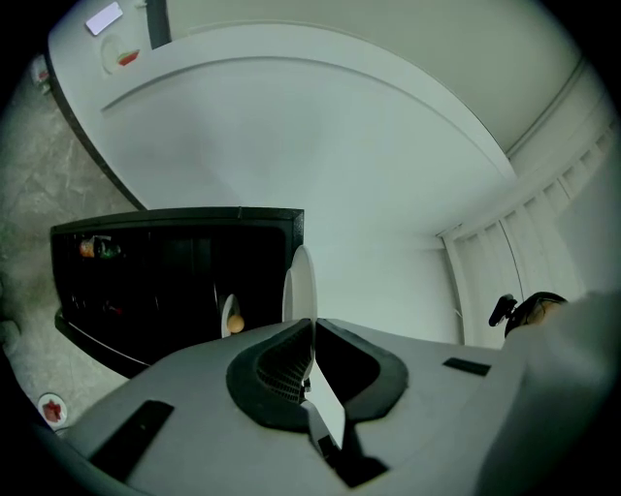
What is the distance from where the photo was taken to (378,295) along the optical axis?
1.060 meters

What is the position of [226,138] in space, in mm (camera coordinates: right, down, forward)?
(-335, -420, 439)

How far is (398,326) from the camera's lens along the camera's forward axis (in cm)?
98.7

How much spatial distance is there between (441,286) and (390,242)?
770 millimetres

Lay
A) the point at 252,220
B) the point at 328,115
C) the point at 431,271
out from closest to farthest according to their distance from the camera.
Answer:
the point at 252,220 < the point at 328,115 < the point at 431,271

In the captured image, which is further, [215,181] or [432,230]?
[432,230]

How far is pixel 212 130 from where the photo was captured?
39.3 cm

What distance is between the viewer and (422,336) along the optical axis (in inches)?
38.63

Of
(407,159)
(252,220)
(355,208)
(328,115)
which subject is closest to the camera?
(252,220)

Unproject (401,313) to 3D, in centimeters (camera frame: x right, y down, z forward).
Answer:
(72.0, 55.1, 103.4)

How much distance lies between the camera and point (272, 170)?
2.014 ft

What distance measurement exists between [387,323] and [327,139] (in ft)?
4.083

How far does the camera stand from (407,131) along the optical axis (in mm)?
440

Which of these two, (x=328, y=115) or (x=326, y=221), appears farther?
(x=326, y=221)

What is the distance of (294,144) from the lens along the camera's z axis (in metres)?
0.512

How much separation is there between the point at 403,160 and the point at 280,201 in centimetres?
67.6

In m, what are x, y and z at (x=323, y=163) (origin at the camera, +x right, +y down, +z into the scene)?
(0.046, -0.374, 0.603)

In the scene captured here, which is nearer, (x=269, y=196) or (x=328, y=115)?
(x=328, y=115)

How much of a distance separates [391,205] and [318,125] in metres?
0.709

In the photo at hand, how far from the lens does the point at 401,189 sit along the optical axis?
76.4 centimetres

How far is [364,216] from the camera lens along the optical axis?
1.006 meters

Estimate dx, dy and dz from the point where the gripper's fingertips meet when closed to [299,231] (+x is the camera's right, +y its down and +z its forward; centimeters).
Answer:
(-3.3, -8.1, 14.6)

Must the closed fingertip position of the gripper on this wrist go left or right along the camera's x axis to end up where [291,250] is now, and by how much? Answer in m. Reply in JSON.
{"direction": "left", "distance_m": 0.046}

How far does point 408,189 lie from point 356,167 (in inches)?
15.73

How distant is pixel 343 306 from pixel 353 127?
102.9 cm

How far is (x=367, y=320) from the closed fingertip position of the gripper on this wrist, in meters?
1.066

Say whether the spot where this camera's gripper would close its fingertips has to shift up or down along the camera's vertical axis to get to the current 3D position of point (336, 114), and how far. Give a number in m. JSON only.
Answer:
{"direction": "up", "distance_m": 0.515}
